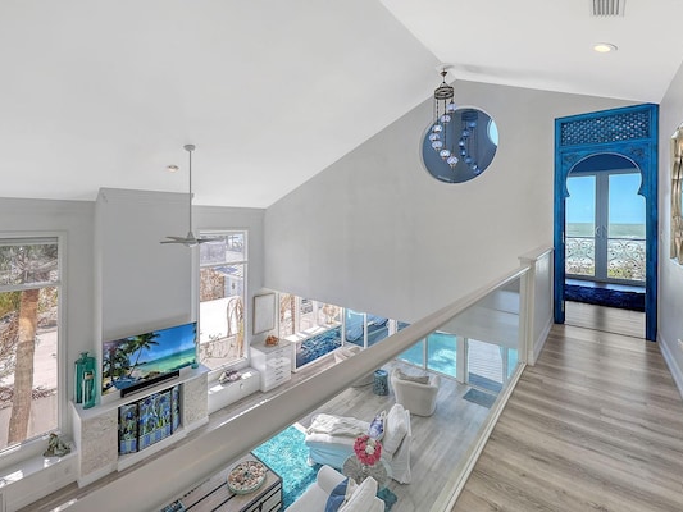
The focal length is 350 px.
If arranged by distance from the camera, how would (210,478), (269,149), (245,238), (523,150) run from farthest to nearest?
(245,238), (269,149), (523,150), (210,478)

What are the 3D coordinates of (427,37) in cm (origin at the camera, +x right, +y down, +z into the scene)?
(91, -229, 361)

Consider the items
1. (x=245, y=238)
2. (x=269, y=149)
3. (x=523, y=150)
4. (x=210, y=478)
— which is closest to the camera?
(x=210, y=478)

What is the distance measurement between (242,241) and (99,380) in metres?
3.61

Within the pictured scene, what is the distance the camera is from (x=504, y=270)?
470cm

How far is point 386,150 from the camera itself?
19.2ft

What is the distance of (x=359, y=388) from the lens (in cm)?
108

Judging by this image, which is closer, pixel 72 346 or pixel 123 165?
pixel 123 165

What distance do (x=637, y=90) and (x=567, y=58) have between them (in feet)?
3.43

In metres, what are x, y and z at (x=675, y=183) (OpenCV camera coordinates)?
(2.77, -0.60, 2.72)

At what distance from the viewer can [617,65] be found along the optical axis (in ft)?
9.25

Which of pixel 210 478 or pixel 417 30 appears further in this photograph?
pixel 417 30

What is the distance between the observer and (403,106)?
538cm

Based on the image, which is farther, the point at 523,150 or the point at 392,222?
the point at 392,222

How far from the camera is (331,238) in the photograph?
6785mm

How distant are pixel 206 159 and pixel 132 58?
2010 mm

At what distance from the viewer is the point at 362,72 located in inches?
167

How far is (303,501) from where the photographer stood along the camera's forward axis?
88 cm

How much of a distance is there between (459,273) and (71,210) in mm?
5859

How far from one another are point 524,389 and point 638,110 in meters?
3.35

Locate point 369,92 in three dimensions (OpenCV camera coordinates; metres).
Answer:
(0.39, -2.20, 4.70)

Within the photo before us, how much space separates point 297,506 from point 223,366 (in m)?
7.51

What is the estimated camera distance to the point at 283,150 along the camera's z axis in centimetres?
556
